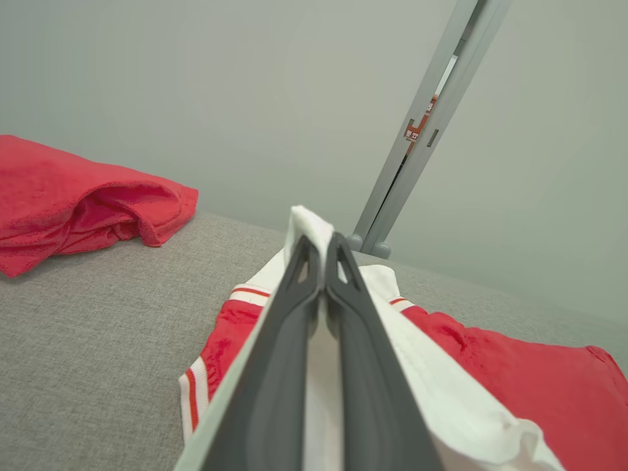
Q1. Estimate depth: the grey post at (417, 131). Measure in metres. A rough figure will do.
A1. around 0.59 metres

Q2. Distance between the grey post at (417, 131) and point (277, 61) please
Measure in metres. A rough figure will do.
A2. around 0.28 metres

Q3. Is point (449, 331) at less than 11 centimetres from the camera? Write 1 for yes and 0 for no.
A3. 0

